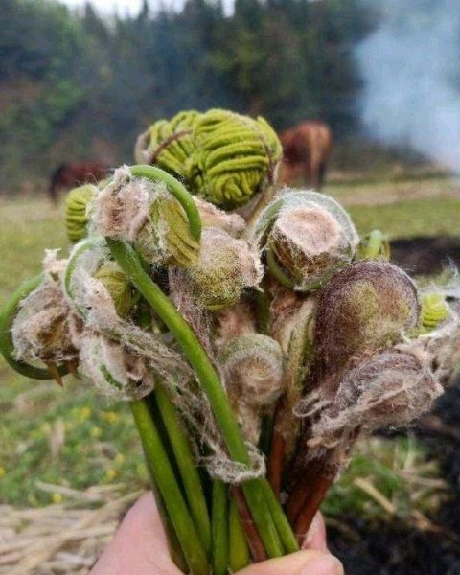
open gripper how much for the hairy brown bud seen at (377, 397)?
To fit around the hairy brown bud seen at (377, 397), the fingers should spread 2.6 cm.
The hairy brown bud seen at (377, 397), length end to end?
The estimate for the length of the hairy brown bud seen at (377, 397) is 4.9 cm.
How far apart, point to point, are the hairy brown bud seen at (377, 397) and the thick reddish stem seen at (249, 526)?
From the hairy brown bud seen at (377, 397) to the thick reddish stem seen at (249, 526) it is 7.5 cm.
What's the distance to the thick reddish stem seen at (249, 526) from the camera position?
In camera coordinates, the thick reddish stem seen at (249, 526) has a depth of 43.0 cm.
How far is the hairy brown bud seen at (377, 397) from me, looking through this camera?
The photo places the hairy brown bud seen at (377, 397) at a depth of 40.3 cm.
